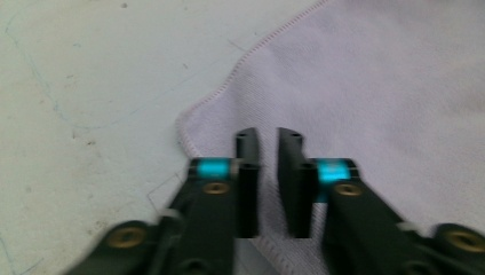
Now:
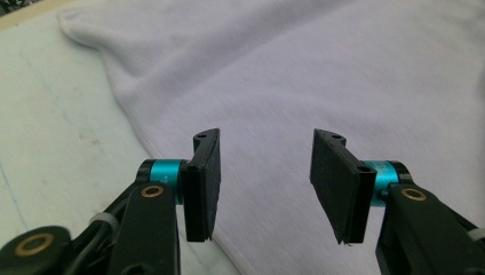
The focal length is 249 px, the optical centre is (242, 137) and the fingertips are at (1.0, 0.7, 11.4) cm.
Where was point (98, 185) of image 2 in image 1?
[93, 196]
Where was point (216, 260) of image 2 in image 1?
out of view
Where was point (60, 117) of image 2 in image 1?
[50, 110]
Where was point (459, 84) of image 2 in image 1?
out of view
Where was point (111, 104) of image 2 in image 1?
[112, 98]
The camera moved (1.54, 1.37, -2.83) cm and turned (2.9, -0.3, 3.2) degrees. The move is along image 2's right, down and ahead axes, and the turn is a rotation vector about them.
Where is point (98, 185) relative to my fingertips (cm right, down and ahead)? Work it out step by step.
Match in image 1: (93, 196)
Lens distortion: small
Corrected for the turn = (93, 196) rotated by (-2.9, 0.3, -3.2) degrees = (97, 218)
Parallax in y = 218 − 185 = 33 px
Pixels from centre = 218 − 137 = 81 px
Depth = (focal length × move down − pixels from centre × move ahead) ÷ parallax = (249 × 1.37 − 81 × (-2.83)) ÷ 33 = (341.13 − (-229.23)) ÷ 33 = 570.36 ÷ 33 = 17.3 cm
Right of the camera = (x − centre x) × depth ÷ focal length = (98 − 242) × 17.3 ÷ 249 = -10.0 cm
Down from the camera = (y − centre y) × depth ÷ focal length = (185 − 137) × 17.3 ÷ 249 = 3.3 cm
From the fingertips = (right, down, depth) − fingertips = (-10.0, 3.3, 17.3) − (1.0, 0.7, 11.4) = (-11.0, 2.6, 5.9) cm
Would closing now pinch that exact spot? no
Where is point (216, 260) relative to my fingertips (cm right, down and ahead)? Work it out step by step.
Match in image 1: out of view, so can't triangulate
Depth by eye ≈ 14.0 cm
Right of the camera = (x − centre x) × depth ÷ focal length = (216 − 242) × 14.0 ÷ 249 = -1.5 cm
Down from the camera = (y − centre y) × depth ÷ focal length = (260 − 137) × 14.0 ÷ 249 = 6.9 cm
From the fingertips = (right, down, depth) − fingertips = (-1.5, 6.9, 14.0) − (1.0, 0.7, 11.4) = (-2.5, 6.2, 2.6) cm
Would closing now pinch that exact spot? no
